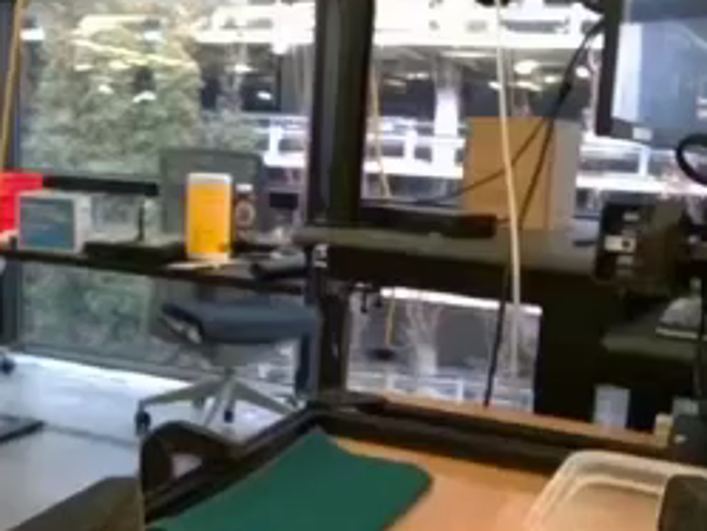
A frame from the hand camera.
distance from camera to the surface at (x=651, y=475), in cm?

58.8 cm.

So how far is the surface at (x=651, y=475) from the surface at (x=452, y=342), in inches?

92.3 in.

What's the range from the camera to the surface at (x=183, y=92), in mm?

3628 mm.

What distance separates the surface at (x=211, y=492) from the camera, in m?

0.654 m.

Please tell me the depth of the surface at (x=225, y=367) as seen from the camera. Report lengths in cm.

348.9 cm.

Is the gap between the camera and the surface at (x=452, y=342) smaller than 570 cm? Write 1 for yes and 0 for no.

1

